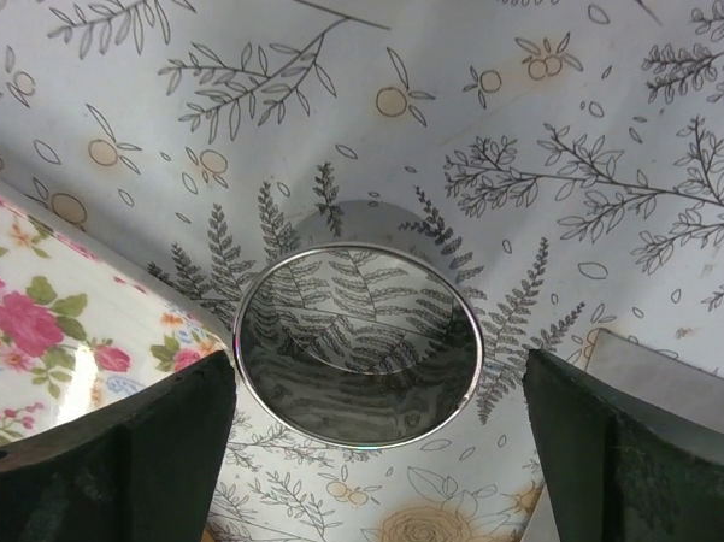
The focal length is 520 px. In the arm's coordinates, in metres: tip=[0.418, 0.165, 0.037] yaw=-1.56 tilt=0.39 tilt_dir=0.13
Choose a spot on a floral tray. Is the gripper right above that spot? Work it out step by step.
Floral tray: at (21, 334)
Going straight down, the gripper lands at: (384, 304)
Gap right in the picture: about -0.132 m
Gap up in the picture: about -0.013 m
Picture right, in the arm's axes = (cos(yaw), sin(yaw)) = (cos(-1.56), sin(-1.56)) = (0.011, -1.000)
Picture up, in the arm's axes = (-sin(yaw), cos(yaw)) = (1.000, 0.011)
Move = gap right * picture right + gap up * picture up = -0.132 * (0.011, -1.000) + (-0.013) * (1.000, 0.011) = (-0.014, 0.132) m
Target = tip + move = (0.418, 0.165) + (-0.014, 0.132) = (0.404, 0.297) m
Distance to move = sqrt((-0.014)^2 + 0.132^2) = 0.133 m
Lined up (within 0.02 m)? 0.133 >= 0.02, so no
